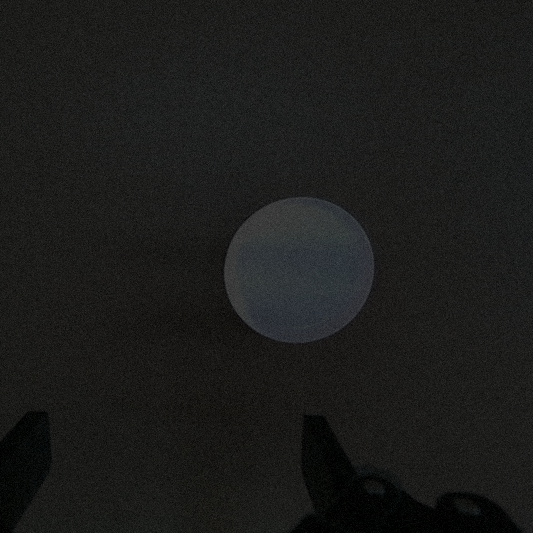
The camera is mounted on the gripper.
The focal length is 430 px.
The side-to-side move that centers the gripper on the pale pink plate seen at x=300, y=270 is thirteen centimetres right.
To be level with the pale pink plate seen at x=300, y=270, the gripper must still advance thirty-nine centimetres.
